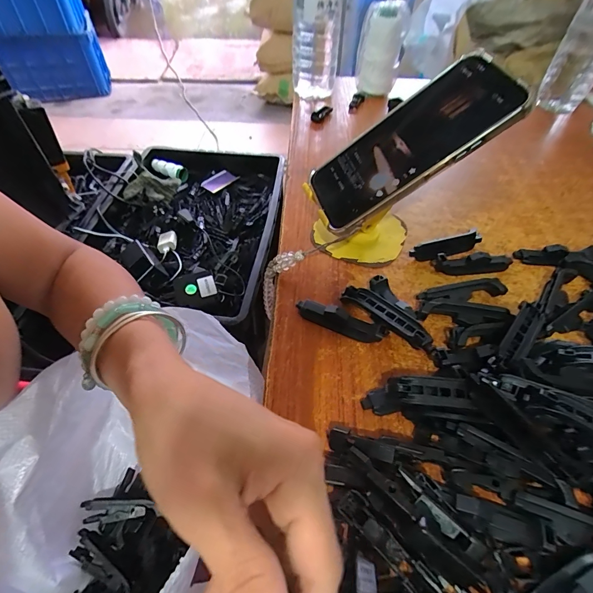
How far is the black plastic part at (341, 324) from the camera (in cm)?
28.0
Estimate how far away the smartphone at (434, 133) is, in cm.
28.5
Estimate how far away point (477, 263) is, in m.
0.320
